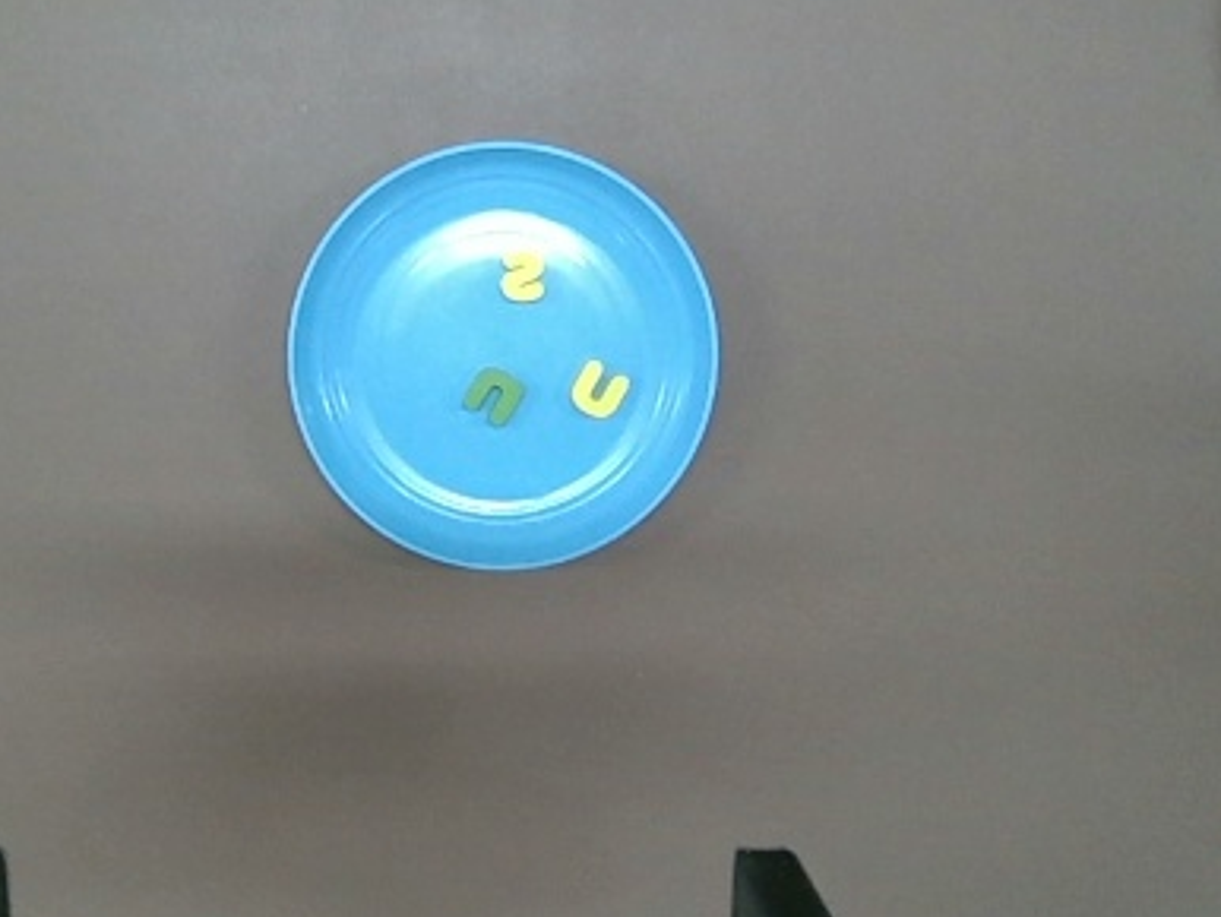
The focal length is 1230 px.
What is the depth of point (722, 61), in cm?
57.3
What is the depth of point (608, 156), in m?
0.578
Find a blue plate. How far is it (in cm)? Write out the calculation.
Location: (501, 333)
Endpoints: (289, 355), (716, 355)
Size in the image = 716 - 289 = 427 px
True size ~ 19.7 cm
Distance from the camera = focal length * true size / size in the image = 1230 * 19.7 / 427 = 56.7 cm
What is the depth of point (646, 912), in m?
0.623
